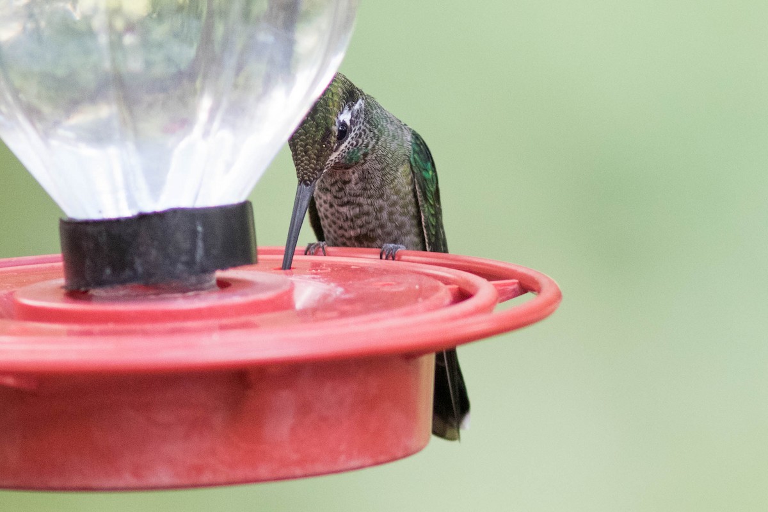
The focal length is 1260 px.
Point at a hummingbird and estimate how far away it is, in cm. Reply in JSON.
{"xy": [374, 202], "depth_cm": 36.4}
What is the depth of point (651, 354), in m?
0.342
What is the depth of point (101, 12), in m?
0.198
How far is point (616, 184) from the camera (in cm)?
33.9
